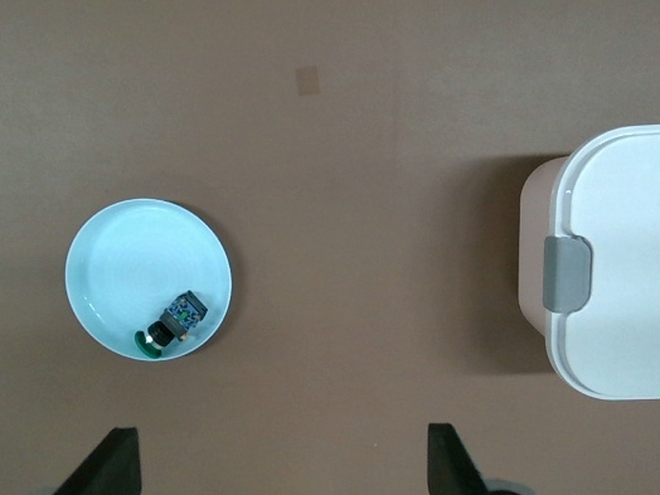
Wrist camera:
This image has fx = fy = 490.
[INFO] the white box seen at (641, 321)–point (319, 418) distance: 0.355 m
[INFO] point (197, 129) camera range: 0.530 m
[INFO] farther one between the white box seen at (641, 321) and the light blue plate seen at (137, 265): The light blue plate
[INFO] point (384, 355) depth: 0.575 m
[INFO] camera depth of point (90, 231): 0.532 m
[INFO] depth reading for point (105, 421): 0.579 m
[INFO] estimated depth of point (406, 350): 0.575 m
